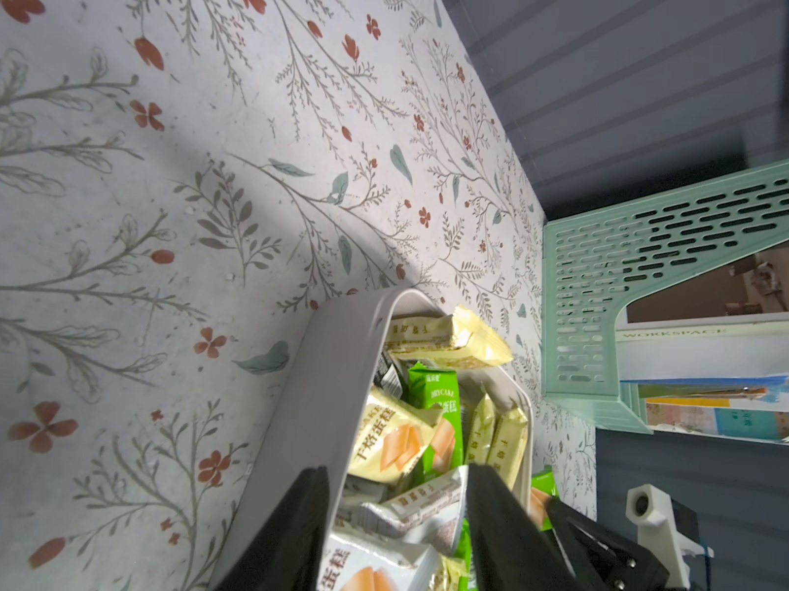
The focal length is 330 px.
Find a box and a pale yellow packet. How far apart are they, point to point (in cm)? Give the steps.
Box: pixel (312, 427), depth ≈ 14.2 cm
Pale yellow packet: pixel (398, 427), depth ≈ 17.6 cm
Difference in the image plane ≈ 4.0 cm
Depth difference = 17.6 − 14.2 = 3.4 cm
Straight-line distance = √(difference in the image plane² + depth difference²) = √(4.0² + 3.4²) = 5.2 cm
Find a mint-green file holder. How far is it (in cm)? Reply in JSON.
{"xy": [622, 251], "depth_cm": 44.8}
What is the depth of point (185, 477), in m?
0.134
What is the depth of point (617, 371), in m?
0.402
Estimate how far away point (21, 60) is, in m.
0.112
